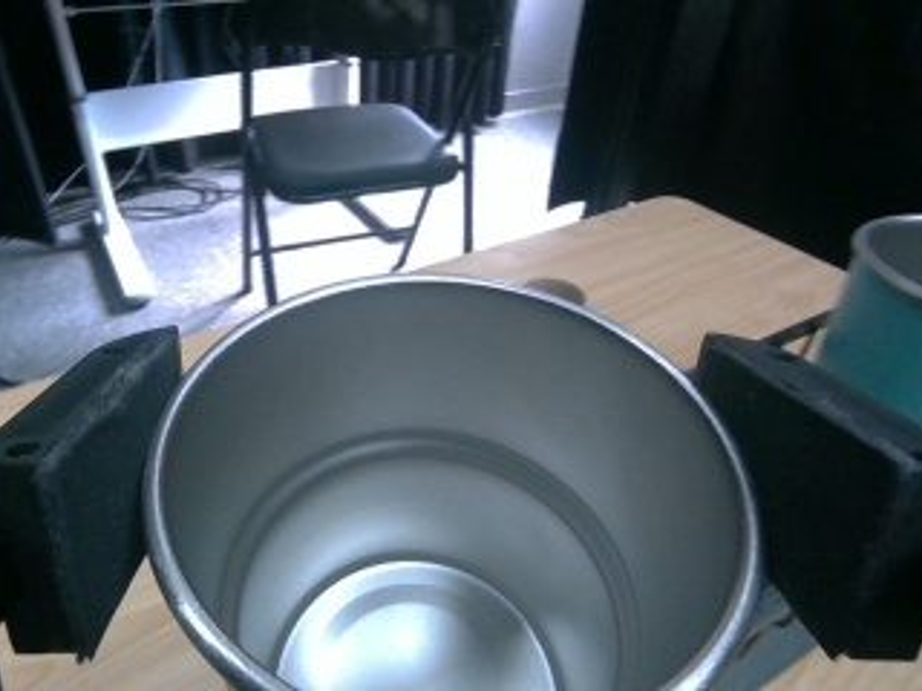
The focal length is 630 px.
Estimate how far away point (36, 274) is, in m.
1.634
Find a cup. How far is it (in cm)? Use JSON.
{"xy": [459, 476], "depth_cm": 11.4}
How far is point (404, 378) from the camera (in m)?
0.106
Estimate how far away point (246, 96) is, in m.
1.018
